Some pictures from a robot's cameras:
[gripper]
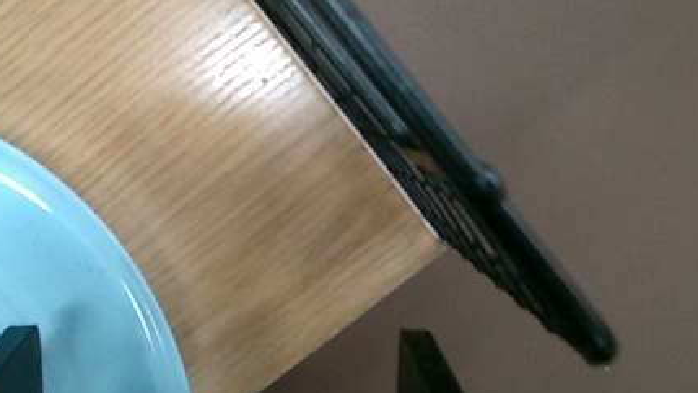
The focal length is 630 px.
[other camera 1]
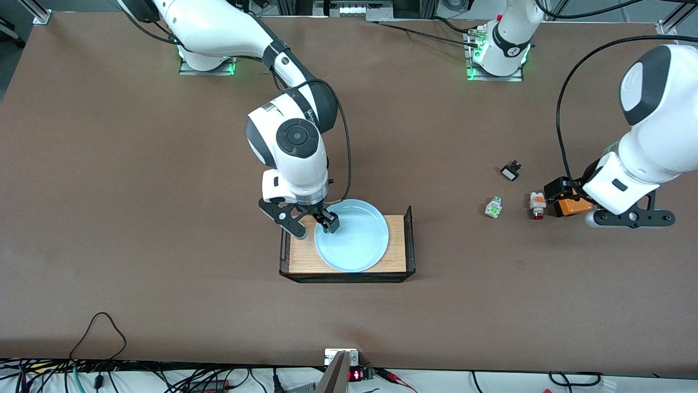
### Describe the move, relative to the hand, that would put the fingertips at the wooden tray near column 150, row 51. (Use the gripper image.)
2.1 centimetres left, 7.6 centimetres up and 1.8 centimetres forward

